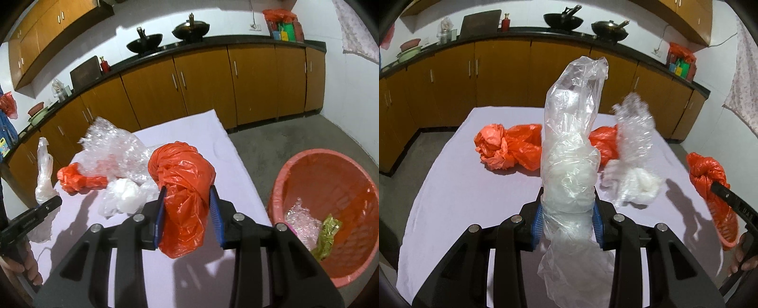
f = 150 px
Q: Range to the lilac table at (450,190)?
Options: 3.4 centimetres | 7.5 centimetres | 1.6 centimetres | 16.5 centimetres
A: 16.5 centimetres
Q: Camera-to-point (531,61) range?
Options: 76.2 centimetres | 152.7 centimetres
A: 76.2 centimetres
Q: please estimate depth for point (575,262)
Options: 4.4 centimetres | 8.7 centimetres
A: 8.7 centimetres
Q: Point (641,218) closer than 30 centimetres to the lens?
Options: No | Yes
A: Yes
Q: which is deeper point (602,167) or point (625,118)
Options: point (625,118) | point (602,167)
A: point (602,167)
